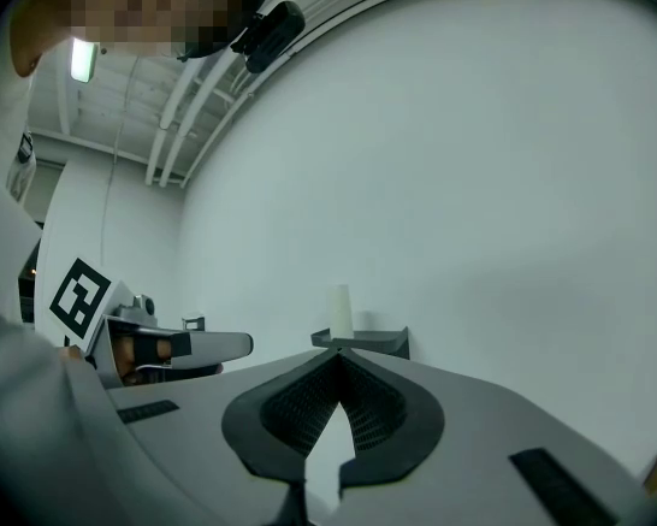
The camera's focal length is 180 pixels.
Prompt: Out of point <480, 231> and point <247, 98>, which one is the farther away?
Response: Point <247, 98> is the farther one.

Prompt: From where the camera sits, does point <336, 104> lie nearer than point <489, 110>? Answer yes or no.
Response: no

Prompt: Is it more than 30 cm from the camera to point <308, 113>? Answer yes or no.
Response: yes

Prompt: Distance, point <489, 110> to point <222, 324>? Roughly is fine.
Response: It comes to 116 cm.

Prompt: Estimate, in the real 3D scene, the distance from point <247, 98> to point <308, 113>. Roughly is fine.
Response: Approximately 91 cm.

